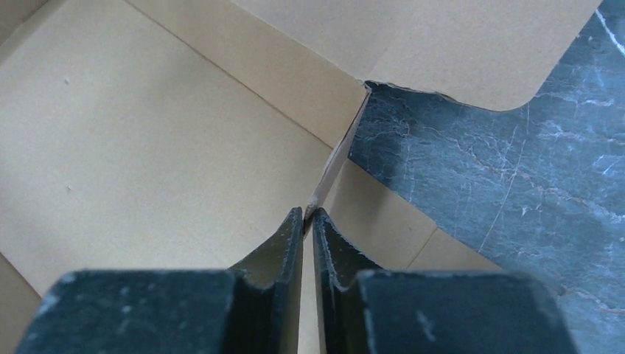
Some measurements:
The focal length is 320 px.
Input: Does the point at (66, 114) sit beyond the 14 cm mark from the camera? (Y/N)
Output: Y
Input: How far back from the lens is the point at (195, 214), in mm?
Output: Estimated at 191 mm.
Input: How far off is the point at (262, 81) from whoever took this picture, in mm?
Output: Roughly 191 mm from the viewpoint.
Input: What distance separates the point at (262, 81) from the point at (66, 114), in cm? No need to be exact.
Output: My estimate is 14 cm.
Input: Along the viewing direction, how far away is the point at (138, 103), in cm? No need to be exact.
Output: It's 21 cm away.
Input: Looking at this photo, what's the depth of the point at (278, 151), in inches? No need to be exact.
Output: Depth: 8 in.
